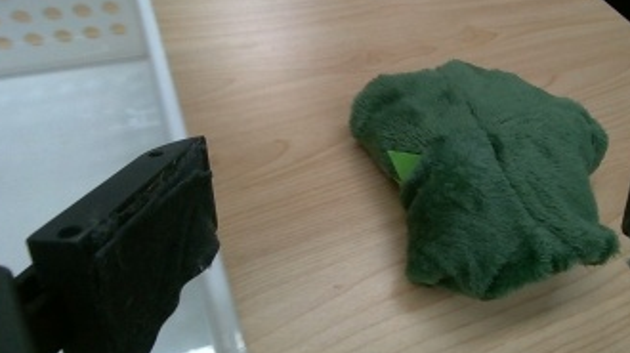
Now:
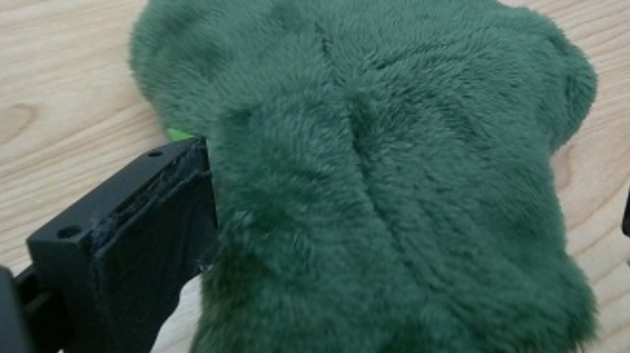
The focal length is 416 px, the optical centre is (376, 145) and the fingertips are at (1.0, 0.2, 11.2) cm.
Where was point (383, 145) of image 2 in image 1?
[509, 157]
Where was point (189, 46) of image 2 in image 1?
[399, 109]
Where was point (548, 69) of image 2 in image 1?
[583, 129]
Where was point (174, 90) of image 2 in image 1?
[390, 131]
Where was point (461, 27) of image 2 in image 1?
[538, 105]
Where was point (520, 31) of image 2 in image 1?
[566, 109]
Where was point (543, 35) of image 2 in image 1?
[578, 111]
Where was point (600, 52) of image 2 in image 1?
[607, 128]
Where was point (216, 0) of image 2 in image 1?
[409, 87]
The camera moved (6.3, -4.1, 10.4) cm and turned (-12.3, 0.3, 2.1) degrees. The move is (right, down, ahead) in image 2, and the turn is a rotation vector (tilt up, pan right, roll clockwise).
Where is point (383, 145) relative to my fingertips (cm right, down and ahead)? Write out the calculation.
Same point in image 1: (509, 157)
Lens distortion: small
Without the rotation = (509, 157) rotated by (12.3, -0.3, -2.1) degrees = (508, 62)
Parallax in x = 508 - 383 = 125 px
Pixels from centre = 508 - 376 = 132 px
Depth = (focal length × move right - pixels from centre × move ahead) / parallax = (416 × 6.3 - 132 × 10.4) / 125 = (2620.8 - 1372.8) / 125 = 1248 / 125 = 10.0 cm
Right of the camera = (x - centre x) × depth / focal length = (383 - 376) × 10.0 / 416 = 0.2 cm
Down from the camera = (y - centre y) × depth / focal length = (145 - 145) × 10.0 / 416 = 0.0 cm
Offset = (right, down, depth) - fingertips = (0.2, 0.0, 10.0) - (1.0, 0.2, 11.2) = (-0.8, -0.2, -1.2) cm
Between the fingers? yes
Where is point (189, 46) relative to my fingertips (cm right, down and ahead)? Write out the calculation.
Same point in image 1: (399, 109)
Lens distortion: small
Without the rotation = (399, 109) rotated by (12.3, -0.3, -2.1) degrees = (395, 15)
Parallax in x = 395 - 189 = 206 px
Pixels from centre = 395 - 376 = 19 px
Depth = (focal length × move right - pixels from centre × move ahead) / parallax = (416 × 6.3 - 19 × 10.4) / 206 = (2620.8 - 197.6) / 206 = 2423.2 / 206 = 11.8 cm
Right of the camera = (x - centre x) × depth / focal length = (189 - 376) × 11.8 / 416 = -5.3 cm
Down from the camera = (y - centre y) × depth / focal length = (46 - 145) × 11.8 / 416 = -2.8 cm
Offset = (right, down, depth) - fingertips = (-5.3, -2.8, 11.8) - (1.0, 0.2, 11.2) = (-6.3, -3.0, 0.6) cm
Between the fingers? no
